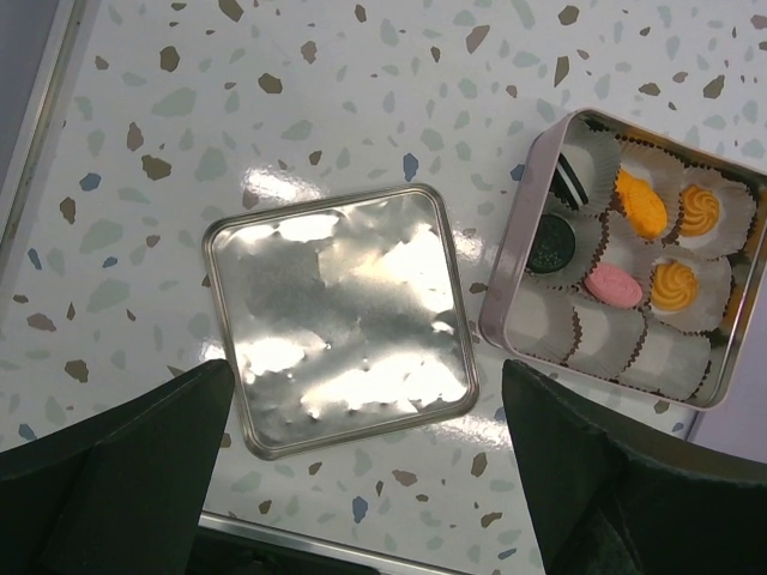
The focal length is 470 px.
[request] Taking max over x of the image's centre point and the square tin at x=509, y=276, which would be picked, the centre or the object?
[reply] the object
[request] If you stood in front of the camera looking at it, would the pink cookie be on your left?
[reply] yes
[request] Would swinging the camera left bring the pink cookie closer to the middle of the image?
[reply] no
